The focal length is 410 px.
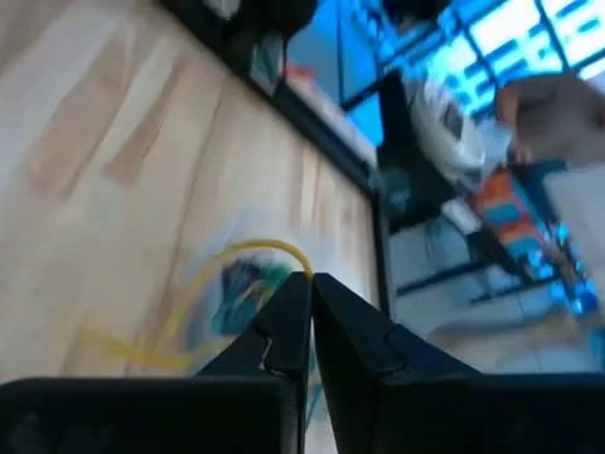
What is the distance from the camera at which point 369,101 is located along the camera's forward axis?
1.563 meters

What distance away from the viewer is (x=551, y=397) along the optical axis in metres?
0.036

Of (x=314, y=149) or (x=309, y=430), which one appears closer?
(x=309, y=430)

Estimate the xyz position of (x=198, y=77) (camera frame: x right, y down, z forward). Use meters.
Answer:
(-0.131, -0.187, 0.506)

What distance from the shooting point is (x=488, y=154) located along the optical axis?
4.911ft

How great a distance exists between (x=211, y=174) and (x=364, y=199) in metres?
0.373

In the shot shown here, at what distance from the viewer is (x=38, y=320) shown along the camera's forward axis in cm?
25.7

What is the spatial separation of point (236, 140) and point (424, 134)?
0.892 meters

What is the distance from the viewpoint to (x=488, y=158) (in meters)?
1.504

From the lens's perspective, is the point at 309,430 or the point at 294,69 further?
the point at 294,69

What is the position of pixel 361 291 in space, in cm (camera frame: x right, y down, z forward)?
(8.5, 9.5, 61.1)

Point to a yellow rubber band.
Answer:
(246, 256)

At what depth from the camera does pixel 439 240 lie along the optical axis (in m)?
3.495

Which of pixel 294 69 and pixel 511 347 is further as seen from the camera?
pixel 294 69

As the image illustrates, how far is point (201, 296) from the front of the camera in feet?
1.216

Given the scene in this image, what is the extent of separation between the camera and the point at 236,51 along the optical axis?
0.556 metres

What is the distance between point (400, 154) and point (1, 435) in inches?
51.60

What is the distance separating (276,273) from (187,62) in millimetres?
290
